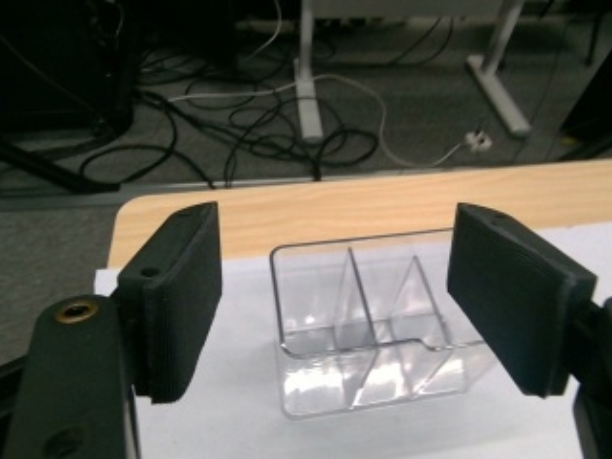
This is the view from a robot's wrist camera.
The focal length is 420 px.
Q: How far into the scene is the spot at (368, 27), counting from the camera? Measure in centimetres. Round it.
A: approx. 190 centimetres
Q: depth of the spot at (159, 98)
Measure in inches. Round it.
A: approx. 61 inches
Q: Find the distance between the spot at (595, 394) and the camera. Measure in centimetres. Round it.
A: approx. 7 centimetres
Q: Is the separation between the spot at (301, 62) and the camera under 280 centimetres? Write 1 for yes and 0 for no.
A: 1
